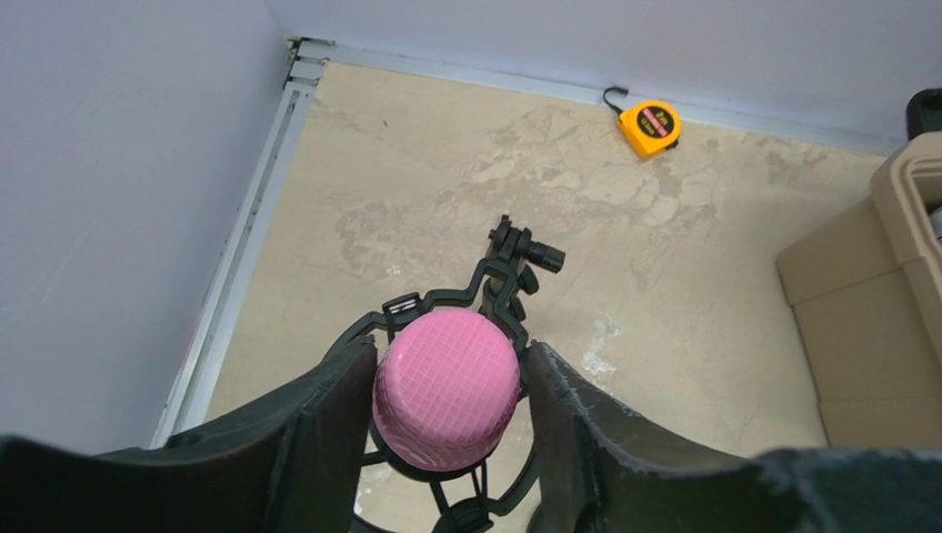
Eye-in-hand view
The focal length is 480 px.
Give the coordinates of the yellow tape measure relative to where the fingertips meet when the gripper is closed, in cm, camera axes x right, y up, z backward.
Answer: (19.0, 18.1, -35.7)
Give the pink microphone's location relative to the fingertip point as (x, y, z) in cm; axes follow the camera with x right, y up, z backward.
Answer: (0.0, -0.5, 3.0)
